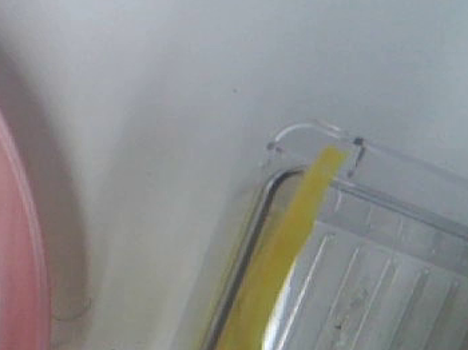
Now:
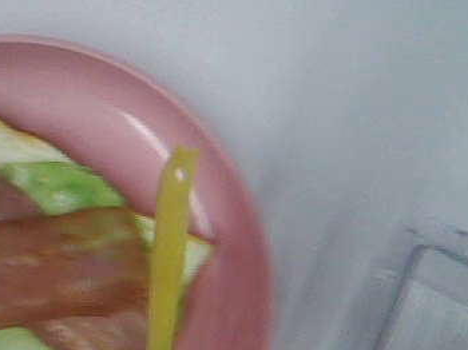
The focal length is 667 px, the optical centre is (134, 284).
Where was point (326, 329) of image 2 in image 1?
[162, 304]
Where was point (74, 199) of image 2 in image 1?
out of view
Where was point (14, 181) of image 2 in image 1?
out of view
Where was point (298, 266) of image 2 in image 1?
[111, 213]
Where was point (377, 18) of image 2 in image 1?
out of view
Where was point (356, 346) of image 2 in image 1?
[208, 325]
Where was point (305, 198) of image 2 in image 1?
[112, 101]
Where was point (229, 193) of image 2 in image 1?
out of view
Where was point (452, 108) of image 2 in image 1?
out of view
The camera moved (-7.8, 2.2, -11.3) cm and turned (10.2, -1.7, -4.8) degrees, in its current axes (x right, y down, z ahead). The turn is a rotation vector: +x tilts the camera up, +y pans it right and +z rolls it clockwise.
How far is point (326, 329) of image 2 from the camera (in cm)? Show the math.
Match in image 1: (162, 304)
Lens distortion: small
Corrected for the turn = (162, 304) rotated by (-10.2, 1.7, 4.8) degrees = (176, 428)
Disparity in x = 176 − 326 = -150 px
Pixels from centre = 176 − 134 = 42 px
Depth = (focal length × move right − pixels from centre × move ahead) / disparity = (667 × (-7.8) − 42 × (-11.3)) / (-150) = (-5202.6 − (-474.6)) / (-150) = -4728 / (-150) = 31.5 cm
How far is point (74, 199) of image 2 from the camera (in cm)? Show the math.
Match in image 1: out of view, so can't triangulate
Depth ≈ 28.0 cm
